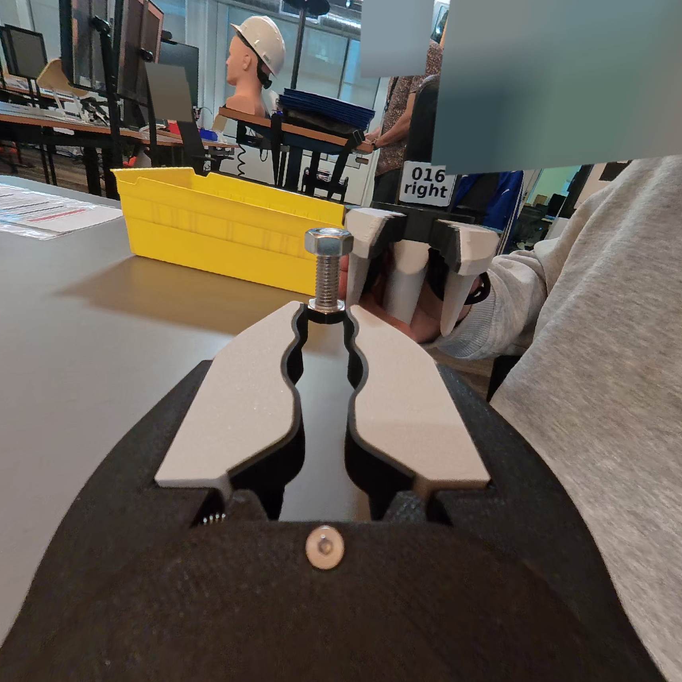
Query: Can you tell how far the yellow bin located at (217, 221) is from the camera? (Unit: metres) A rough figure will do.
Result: 0.38 m
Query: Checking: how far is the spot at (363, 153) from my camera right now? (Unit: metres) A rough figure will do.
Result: 1.58 m
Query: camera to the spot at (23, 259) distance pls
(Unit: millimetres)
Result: 348 mm
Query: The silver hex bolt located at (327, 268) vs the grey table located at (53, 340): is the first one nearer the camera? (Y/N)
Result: Y
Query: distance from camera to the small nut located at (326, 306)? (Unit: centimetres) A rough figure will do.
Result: 13 cm
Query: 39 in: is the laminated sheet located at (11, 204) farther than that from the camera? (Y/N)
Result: N
